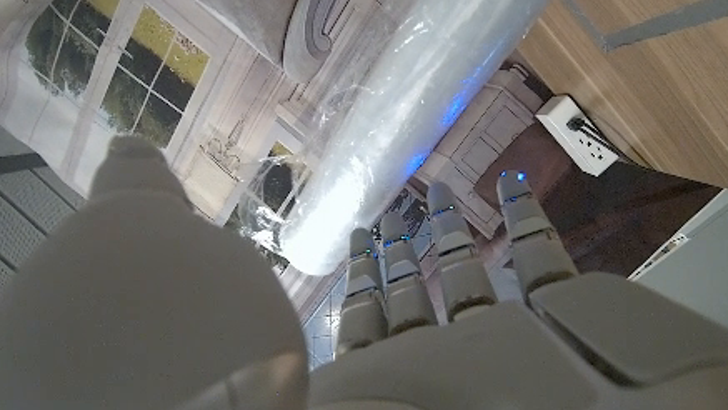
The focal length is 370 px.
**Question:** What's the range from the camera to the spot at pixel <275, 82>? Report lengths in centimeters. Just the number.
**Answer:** 75.9

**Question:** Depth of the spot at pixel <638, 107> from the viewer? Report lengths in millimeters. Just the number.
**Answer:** 487

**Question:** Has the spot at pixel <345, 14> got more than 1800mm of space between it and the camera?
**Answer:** No

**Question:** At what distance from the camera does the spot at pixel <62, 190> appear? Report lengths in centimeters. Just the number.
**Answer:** 162.0

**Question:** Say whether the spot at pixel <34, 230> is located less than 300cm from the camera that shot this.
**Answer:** Yes

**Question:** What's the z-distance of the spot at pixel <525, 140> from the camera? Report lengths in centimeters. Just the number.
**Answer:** 75.5

